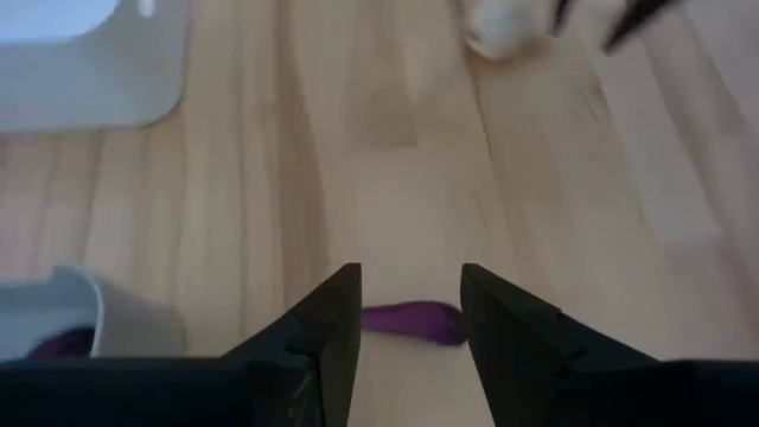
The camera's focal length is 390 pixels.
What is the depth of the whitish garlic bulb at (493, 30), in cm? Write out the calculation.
Real size: about 4.5 cm
Endpoints: (469, 30), (534, 30)
Size in the image = 534 - 469 = 65 px
Depth = focal length * real size / size in the image = 390 * 4.5 / 65 = 27.0 cm
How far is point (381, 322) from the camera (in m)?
0.21
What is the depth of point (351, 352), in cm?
8.6
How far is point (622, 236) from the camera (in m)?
0.23
